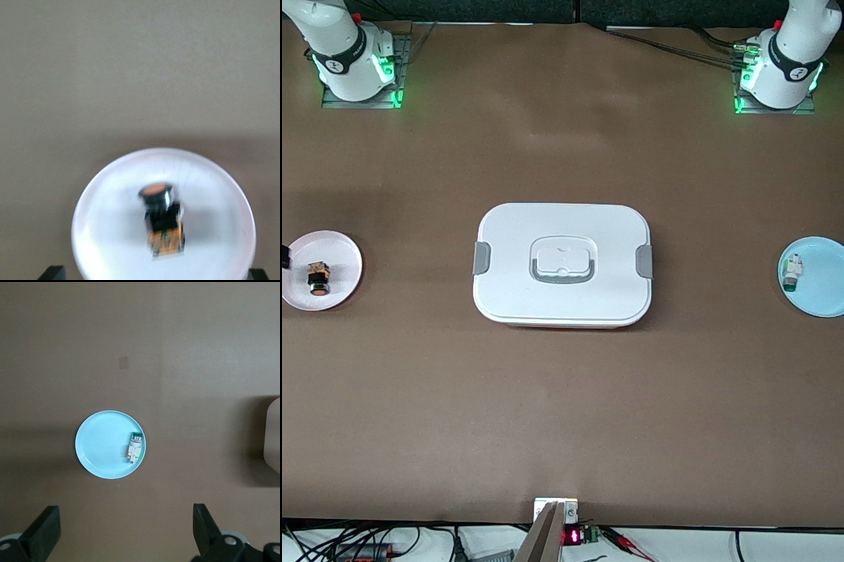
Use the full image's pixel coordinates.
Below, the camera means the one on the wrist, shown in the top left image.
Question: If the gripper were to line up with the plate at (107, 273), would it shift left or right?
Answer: left

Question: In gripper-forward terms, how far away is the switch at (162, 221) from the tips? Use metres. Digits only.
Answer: 0.134

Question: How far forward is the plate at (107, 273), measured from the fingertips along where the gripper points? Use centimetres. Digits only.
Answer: 16.5

